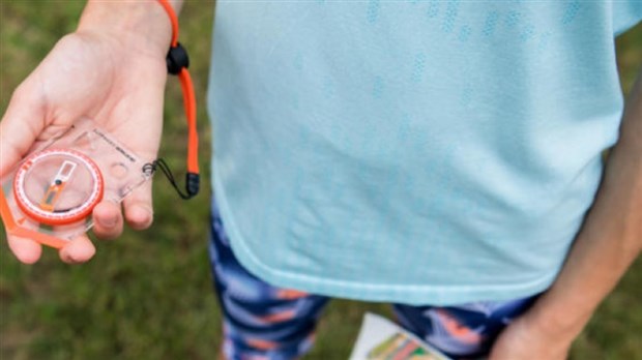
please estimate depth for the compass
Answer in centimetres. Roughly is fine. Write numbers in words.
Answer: Seventy-two centimetres.
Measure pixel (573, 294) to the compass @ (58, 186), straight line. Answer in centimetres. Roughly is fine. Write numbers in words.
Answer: Thirty-two centimetres.
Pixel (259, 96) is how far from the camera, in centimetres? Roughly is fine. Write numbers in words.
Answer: Seventy-two centimetres.
